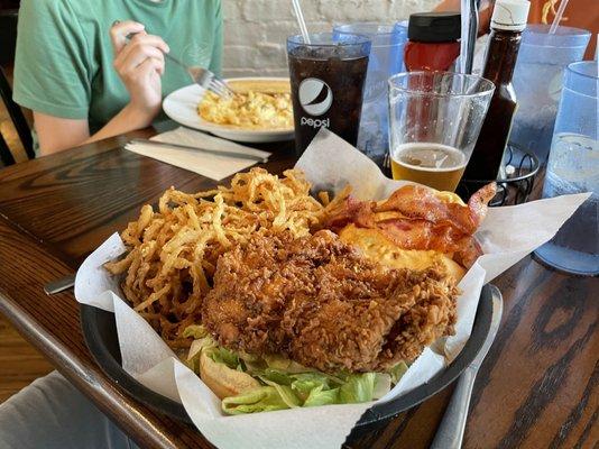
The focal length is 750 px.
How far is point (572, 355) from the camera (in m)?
0.58
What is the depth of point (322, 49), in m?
0.74
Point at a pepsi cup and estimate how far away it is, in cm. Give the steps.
Pixel: (326, 84)
Edges: (303, 152), (332, 34)
Size in pixels = sqrt((332 - 303)**2 + (152 - 34)**2) = 122 px
Real size ~ 12.2 cm
Depth = focal length * real size / size in pixels = 750 * 12.2 / 122 = 75.0 cm
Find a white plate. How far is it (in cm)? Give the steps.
Pixel: (192, 119)
Edges: (163, 101), (293, 136)
Size in pixels = sqrt((293 - 163)**2 + (136 - 101)**2) = 135 px
Real size ~ 17.0 cm
Depth = focal length * real size / size in pixels = 750 * 17.0 / 135 = 94.4 cm
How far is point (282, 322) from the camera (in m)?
0.53
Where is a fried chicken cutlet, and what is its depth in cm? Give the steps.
Pixel: (325, 304)
Edges: (209, 293), (453, 318)
Size in pixels = sqrt((453 - 209)**2 + (318 - 293)**2) = 245 px
Real size ~ 17.4 cm
Depth = focal length * real size / size in pixels = 750 * 17.4 / 245 = 53.3 cm
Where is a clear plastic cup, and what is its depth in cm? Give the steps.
Pixel: (377, 82)
Edges: (375, 161), (379, 24)
Size in pixels = sqrt((379 - 375)**2 + (161 - 24)**2) = 137 px
Real size ~ 15.3 cm
Depth = focal length * real size / size in pixels = 750 * 15.3 / 137 = 83.8 cm
